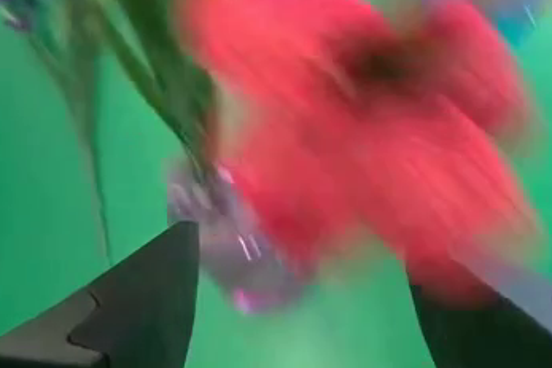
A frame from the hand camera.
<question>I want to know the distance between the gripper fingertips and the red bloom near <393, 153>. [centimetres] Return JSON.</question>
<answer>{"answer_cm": 4.0}</answer>
